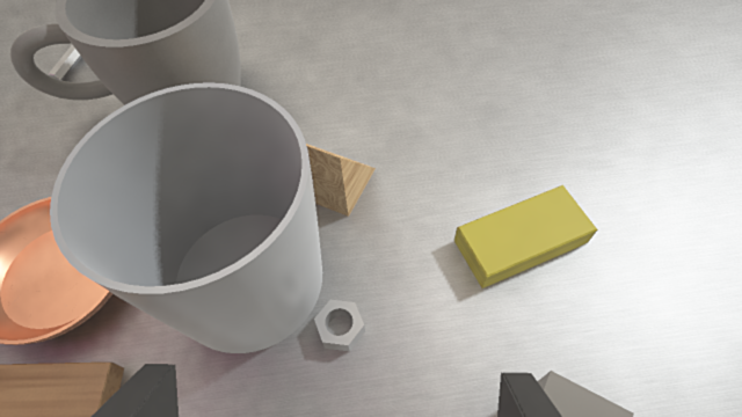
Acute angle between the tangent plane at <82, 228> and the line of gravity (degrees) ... 3
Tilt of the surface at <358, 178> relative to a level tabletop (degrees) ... 90
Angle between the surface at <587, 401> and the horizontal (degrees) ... 0
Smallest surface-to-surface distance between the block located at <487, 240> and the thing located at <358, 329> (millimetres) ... 58
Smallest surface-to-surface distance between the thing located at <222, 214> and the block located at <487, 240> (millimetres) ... 65
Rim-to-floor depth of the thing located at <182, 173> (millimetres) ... 84
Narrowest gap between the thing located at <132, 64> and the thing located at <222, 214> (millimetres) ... 58
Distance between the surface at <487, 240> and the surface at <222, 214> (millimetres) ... 130
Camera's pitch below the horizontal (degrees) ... 59
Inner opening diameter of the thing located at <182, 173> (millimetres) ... 79
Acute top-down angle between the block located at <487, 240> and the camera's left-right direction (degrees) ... 23
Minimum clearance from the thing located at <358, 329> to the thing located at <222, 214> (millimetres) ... 5
